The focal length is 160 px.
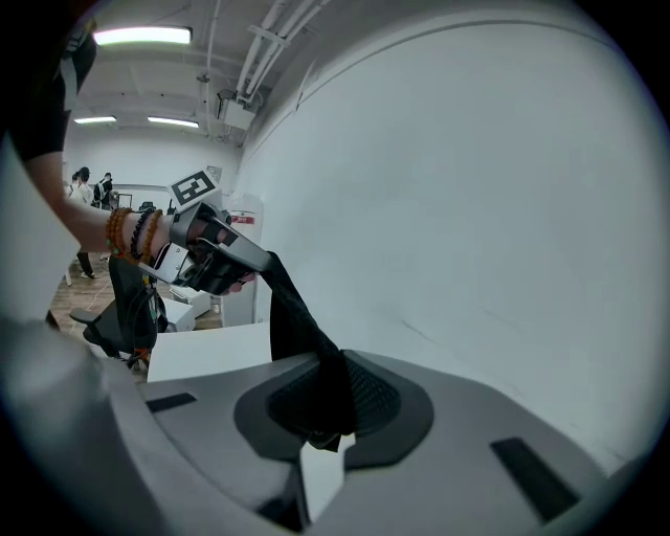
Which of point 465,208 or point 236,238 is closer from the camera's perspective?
point 236,238

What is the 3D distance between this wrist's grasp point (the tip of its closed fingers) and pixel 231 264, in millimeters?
166

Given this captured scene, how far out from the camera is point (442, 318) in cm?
28.8

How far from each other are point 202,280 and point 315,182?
0.642 metres

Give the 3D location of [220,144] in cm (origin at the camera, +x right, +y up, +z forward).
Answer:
(-338.6, 366.7, 321.9)

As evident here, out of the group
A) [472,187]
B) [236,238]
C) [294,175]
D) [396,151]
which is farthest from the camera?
[294,175]

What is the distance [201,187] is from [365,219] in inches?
15.65

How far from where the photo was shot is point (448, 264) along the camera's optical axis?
0.285 metres

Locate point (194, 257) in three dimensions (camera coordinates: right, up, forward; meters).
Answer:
(-0.187, 0.018, 0.165)

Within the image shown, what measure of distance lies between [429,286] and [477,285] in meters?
0.099

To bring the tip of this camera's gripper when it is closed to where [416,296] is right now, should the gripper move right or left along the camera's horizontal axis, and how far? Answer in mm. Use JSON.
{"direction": "right", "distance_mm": 187}

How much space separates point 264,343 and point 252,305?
101.6 centimetres

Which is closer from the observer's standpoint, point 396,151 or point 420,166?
point 420,166

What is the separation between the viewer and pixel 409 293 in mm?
346

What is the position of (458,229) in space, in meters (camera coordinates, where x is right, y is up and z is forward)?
(0.246, 0.084, 0.270)

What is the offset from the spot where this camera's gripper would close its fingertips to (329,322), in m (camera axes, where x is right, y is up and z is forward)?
(-0.021, -0.137, 0.453)

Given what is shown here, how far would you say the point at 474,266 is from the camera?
0.246m

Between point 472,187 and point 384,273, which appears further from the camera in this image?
point 384,273

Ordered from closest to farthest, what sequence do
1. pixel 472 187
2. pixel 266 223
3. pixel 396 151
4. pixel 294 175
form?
pixel 472 187
pixel 396 151
pixel 294 175
pixel 266 223

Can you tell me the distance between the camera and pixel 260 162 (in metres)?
1.610

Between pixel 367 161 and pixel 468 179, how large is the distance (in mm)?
309

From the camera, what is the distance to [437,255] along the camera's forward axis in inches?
11.93

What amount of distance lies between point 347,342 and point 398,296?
0.242m

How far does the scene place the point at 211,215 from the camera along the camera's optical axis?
168 mm

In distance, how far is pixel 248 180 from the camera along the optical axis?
6.666 ft

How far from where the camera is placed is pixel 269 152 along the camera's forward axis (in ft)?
4.402

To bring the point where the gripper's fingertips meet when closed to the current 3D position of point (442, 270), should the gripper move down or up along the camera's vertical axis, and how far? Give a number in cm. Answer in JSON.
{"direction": "up", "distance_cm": 5.4}
